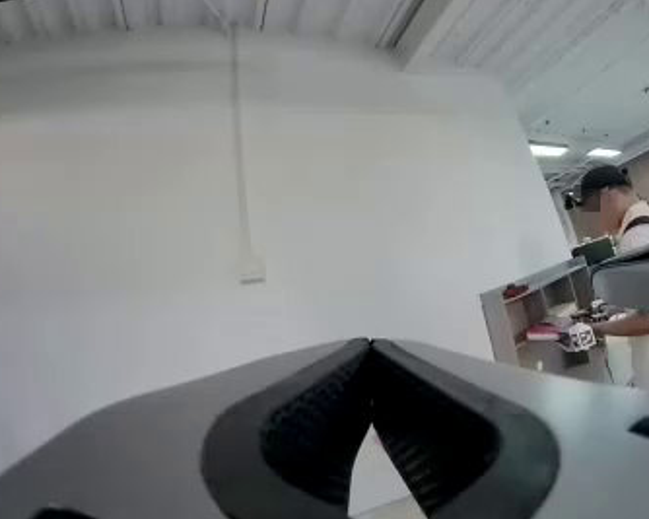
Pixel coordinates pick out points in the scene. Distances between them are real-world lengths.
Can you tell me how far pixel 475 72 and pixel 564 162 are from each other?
3.159m

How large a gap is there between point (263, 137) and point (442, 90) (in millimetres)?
1162

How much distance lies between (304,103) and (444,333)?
3.906 ft

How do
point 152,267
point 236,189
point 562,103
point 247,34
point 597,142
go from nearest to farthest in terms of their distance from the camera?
point 152,267 < point 236,189 < point 247,34 < point 562,103 < point 597,142

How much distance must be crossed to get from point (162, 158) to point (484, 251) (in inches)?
58.62

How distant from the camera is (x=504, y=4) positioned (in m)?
1.089

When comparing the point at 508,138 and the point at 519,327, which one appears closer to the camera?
the point at 519,327

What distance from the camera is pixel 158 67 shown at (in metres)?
1.051

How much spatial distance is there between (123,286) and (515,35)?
2517 mm

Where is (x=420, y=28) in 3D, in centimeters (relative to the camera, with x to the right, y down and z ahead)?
(48.4, -121.3, 118.4)

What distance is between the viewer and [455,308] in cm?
122.9

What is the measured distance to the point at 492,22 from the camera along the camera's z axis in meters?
1.227

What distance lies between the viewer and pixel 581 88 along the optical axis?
6.263 ft

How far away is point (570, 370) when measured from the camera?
1314 mm

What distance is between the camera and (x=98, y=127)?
3.116 ft

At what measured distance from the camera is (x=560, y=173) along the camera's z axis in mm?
3672

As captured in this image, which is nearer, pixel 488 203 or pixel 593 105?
pixel 488 203

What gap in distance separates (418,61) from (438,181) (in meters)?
0.744

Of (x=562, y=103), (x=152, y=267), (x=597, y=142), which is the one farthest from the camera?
(x=597, y=142)

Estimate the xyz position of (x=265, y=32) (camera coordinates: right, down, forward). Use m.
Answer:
(-0.346, -1.145, 1.227)

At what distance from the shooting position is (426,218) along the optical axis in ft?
4.181

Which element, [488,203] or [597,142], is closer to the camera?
[488,203]

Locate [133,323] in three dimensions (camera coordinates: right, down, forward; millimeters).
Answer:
(-620, 225, 904)
